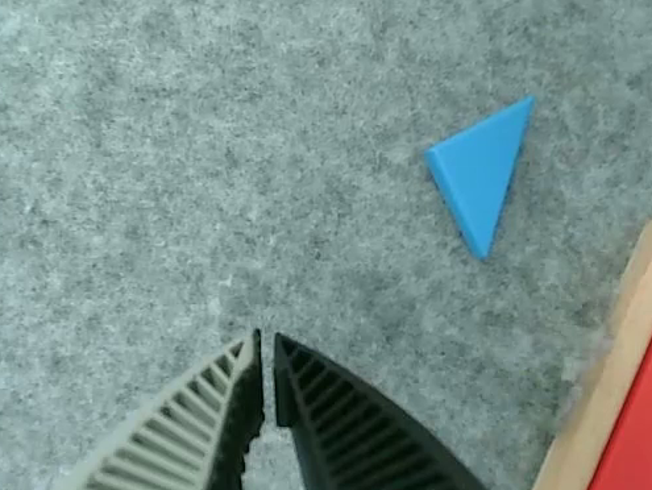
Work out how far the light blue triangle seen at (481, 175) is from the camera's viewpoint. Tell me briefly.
About 6.6 inches from the camera.
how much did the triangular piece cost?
can't tell from the photo
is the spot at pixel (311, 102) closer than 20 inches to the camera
Yes.
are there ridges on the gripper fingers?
yes, both fingers have ridges.
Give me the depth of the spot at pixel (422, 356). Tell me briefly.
Somewhere near 6.7 inches.
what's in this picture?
a blue triangular piece lies on a grey felt-like surface, with ribbed gripper fingers at the bottom and part of a red thing with a wooden edge at the lower right.
